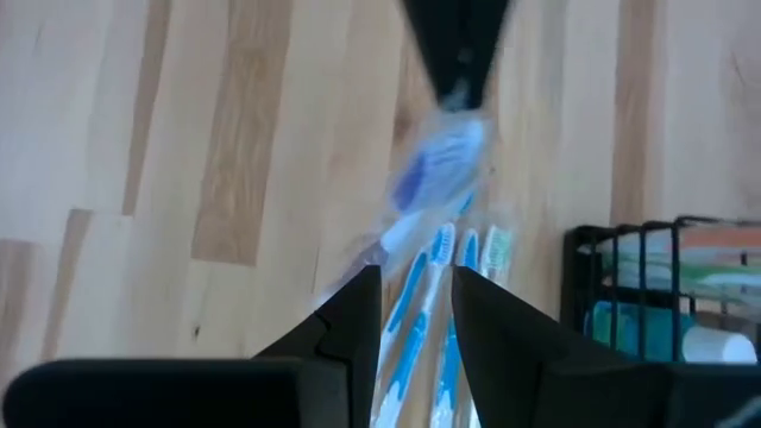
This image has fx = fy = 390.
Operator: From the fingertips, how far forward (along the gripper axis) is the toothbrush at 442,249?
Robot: 160 millimeters
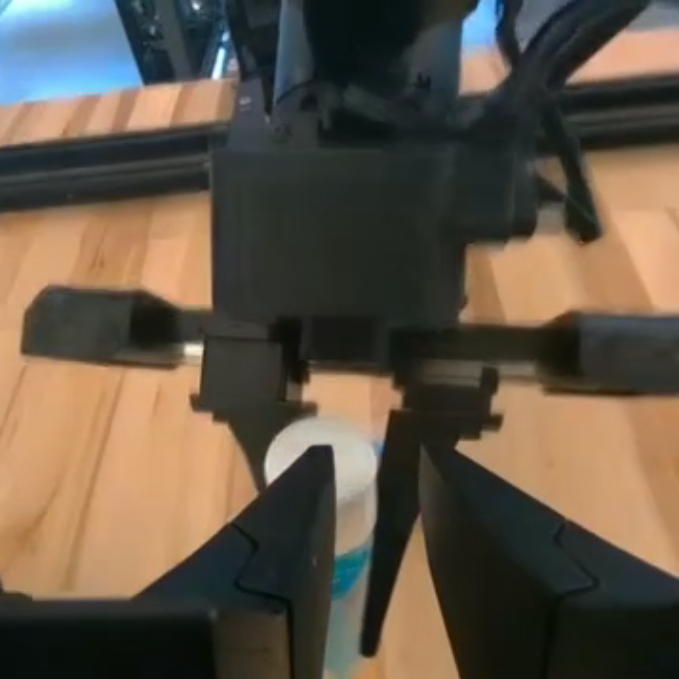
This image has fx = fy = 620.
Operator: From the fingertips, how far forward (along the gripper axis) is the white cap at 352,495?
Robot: 8 millimeters
